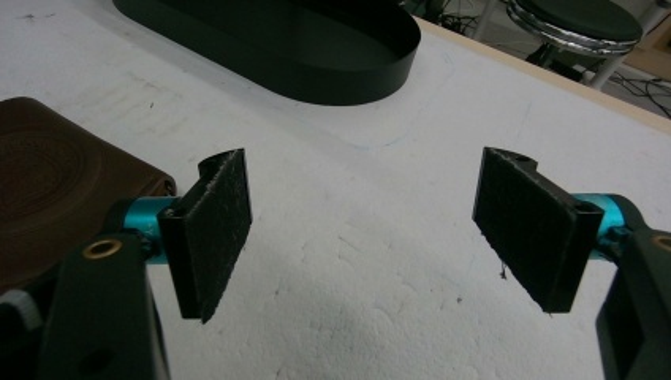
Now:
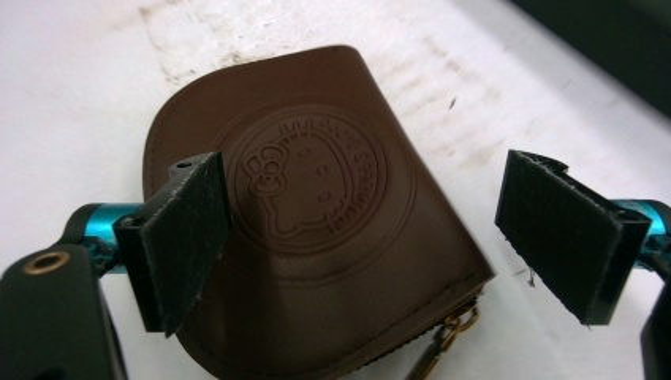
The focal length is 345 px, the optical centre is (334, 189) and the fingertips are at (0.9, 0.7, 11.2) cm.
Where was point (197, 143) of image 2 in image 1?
out of view
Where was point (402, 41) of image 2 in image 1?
[110, 77]
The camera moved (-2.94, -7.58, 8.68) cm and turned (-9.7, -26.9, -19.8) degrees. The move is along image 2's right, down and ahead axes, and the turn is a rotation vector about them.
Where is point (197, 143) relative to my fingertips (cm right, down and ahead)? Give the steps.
In image 1: out of view, so can't triangulate
Estimated depth ≈ 11.0 cm
Right of the camera = (x − centre x) × depth ÷ focal length = (197 − 334) × 11.0 ÷ 345 = -4.4 cm
Down from the camera = (y − centre y) × depth ÷ focal length = (143 − 189) × 11.0 ÷ 345 = -1.5 cm
Offset = (right, down, depth) − fingertips = (-4.4, -1.5, 11.0) − (0.9, 0.7, 11.2) = (-5.3, -2.2, -0.2) cm
Between the fingers? no
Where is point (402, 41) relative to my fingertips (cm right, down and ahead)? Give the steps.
In image 1: (110, 77)
Lens distortion: small
With the camera's turn undone = (110, 77) rotated by (9.7, 26.9, 19.8) degrees = (341, -10)
Shift in x = 341 − 402 = -61 px
Pixels from centre = 341 − 334 = 7 px
Depth = (focal length × move right − pixels from centre × move ahead) ÷ shift = (345 × (-2.94) − 7 × 8.68) ÷ (-61) = (-1014.3 − 60.76) ÷ (-61) = -1075.06 ÷ (-61) = 17.6 cm
Right of the camera = (x − centre x) × depth ÷ focal length = (402 − 334) × 17.6 ÷ 345 = 3.5 cm
Down from the camera = (y − centre y) × depth ÷ focal length = (41 − 189) × 17.6 ÷ 345 = -7.6 cm
Offset = (right, down, depth) − fingertips = (3.5, -7.6, 17.6) − (0.9, 0.7, 11.2) = (2.6, -8.3, 6.4) cm
Between the fingers? no
